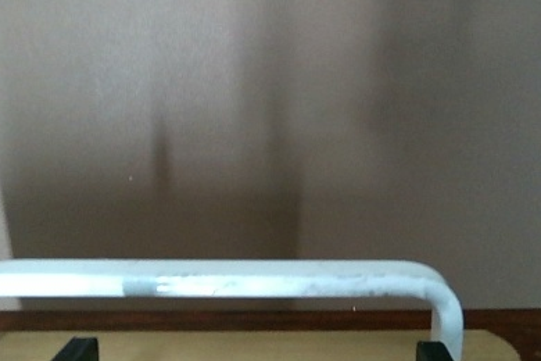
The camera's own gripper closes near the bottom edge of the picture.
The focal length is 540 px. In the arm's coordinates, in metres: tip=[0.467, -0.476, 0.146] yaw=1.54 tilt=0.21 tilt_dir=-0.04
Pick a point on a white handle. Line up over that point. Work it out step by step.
White handle: pixel (235, 279)
Where the gripper would land: (274, 180)
Error right in the picture ≈ -0.009 m
Error up in the picture ≈ 0.018 m (measured parallel to the ground, though from here the point appears below the landing spot)
Picture right, in the arm's axes = (cos(yaw), sin(yaw)) = (cos(1.54), sin(1.54)) = (0.031, 1.000)
Picture up, in the arm's axes = (-sin(yaw), cos(yaw)) = (-1.000, 0.031)
Move = error right × picture right + error up × picture up = -0.009 × (0.031, 1.000) + 0.018 × (-1.000, 0.031) = (-0.018, -0.008) m
Goal = tip + move = (0.467, -0.476) + (-0.018, -0.008) = (0.449, -0.484) m
Distance to move = √((-0.018)² + (-0.008)²) = 0.01970 m
Lined up already (within 0.02 m)? 0.01970 < 0.02, so yes
